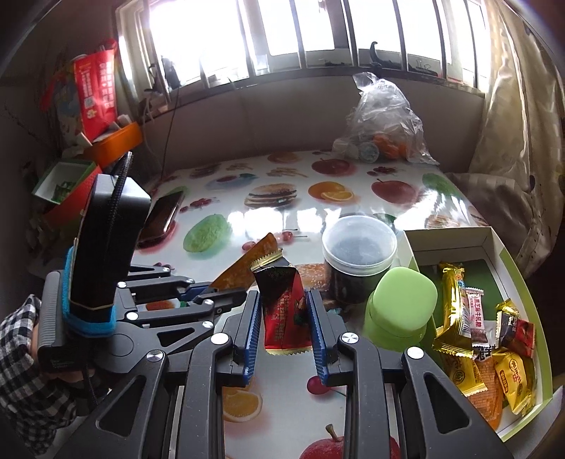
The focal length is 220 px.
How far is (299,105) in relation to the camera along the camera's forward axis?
49.1 cm

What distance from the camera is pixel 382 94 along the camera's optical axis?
1.070 ft

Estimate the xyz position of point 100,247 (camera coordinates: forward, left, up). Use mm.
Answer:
(65, 73, -3)

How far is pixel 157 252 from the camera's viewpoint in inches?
12.47

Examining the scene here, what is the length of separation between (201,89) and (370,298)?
2.155 ft

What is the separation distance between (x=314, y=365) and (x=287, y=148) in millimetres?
541

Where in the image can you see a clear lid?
(358, 254)

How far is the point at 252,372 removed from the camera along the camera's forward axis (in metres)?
0.076

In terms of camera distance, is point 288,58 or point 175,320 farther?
point 288,58

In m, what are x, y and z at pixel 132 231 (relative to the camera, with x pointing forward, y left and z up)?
(0.075, 0.062, 0.004)

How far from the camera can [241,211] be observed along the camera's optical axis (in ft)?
1.183

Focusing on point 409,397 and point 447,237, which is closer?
point 409,397

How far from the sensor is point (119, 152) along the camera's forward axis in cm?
46.0

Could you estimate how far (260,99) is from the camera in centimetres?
49.2

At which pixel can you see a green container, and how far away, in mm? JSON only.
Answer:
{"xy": [403, 307], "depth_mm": 127}

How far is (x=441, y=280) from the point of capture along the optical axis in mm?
190

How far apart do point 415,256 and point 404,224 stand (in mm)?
68

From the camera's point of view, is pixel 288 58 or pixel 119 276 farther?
pixel 288 58

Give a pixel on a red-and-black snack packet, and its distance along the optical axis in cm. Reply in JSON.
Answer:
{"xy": [278, 282], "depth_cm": 11.3}

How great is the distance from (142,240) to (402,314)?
1.316 ft
